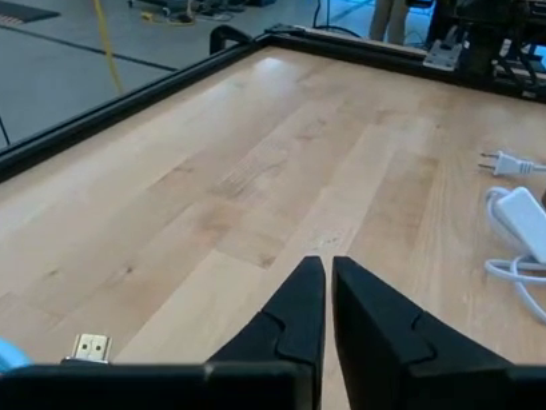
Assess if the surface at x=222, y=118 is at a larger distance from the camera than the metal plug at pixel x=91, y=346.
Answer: Yep
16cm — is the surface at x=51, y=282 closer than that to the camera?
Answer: Nope
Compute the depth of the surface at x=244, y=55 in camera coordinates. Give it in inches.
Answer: Looks like 28.4in.
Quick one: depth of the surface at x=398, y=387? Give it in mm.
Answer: Roughly 61mm.
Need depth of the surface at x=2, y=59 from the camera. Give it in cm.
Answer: Roughly 298.4cm from the viewpoint.
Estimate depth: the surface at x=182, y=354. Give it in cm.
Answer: That's 25.8cm.
